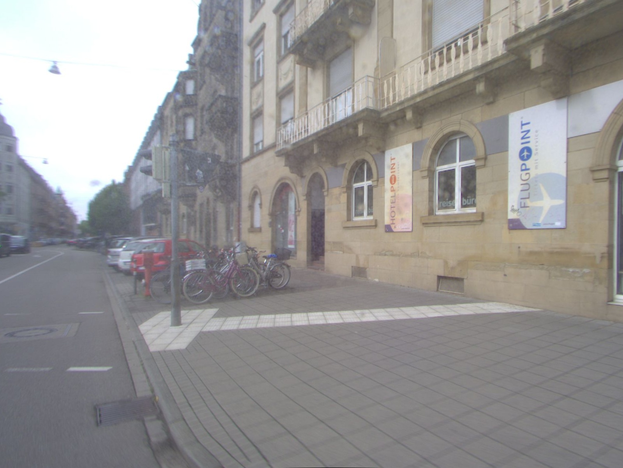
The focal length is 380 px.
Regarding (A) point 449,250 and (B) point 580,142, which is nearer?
(B) point 580,142

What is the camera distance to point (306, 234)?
15.0 meters

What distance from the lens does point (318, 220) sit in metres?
15.2

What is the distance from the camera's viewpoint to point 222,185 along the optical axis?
22.5 m

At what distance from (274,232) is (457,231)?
35.6ft

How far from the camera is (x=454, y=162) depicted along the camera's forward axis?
29.4ft

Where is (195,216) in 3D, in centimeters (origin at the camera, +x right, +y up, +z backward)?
(-975, 144, -3280)

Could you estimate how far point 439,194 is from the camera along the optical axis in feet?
30.9

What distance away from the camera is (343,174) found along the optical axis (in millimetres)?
12586

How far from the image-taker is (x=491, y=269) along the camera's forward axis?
25.4ft

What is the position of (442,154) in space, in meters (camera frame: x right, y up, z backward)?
(3.22, 1.89, -9.33)

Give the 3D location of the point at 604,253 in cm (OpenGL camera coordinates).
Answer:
(474, -30, -595)

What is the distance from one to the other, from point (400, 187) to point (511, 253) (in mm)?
3650

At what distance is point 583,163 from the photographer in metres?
6.26

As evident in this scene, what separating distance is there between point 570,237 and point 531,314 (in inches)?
56.7

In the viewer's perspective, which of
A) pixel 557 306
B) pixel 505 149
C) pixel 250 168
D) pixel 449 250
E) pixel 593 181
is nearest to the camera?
pixel 593 181

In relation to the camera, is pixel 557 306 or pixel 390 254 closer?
pixel 557 306

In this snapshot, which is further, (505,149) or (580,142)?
(505,149)

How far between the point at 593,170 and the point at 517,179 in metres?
1.36

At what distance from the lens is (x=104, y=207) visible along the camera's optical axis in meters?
72.0

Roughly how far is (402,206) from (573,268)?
4517 mm

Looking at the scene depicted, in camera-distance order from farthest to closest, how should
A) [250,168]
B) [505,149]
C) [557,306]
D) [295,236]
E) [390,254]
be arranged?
[250,168]
[295,236]
[390,254]
[505,149]
[557,306]

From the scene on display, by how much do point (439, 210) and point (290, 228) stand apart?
8807 millimetres
